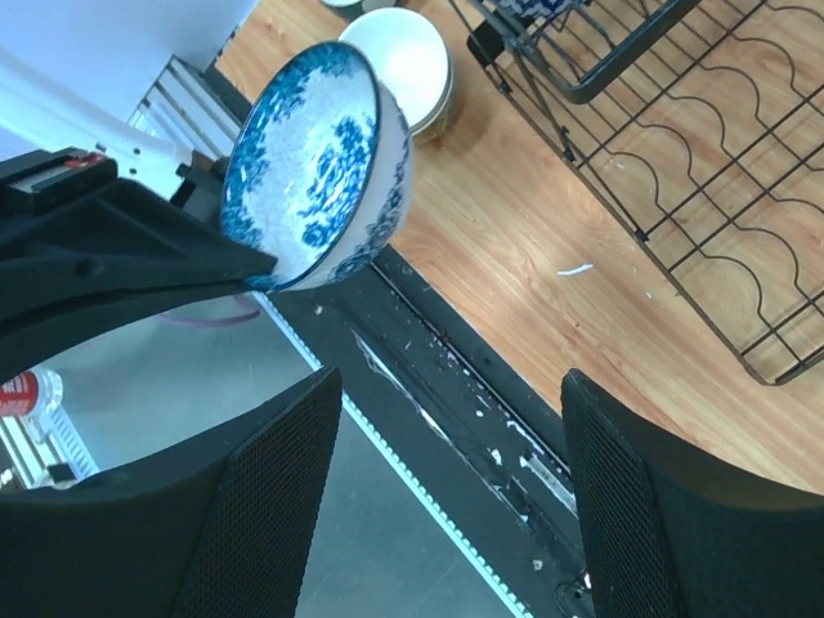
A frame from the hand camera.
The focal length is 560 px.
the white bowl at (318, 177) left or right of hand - Left.
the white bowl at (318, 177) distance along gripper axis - 6.3 inches.
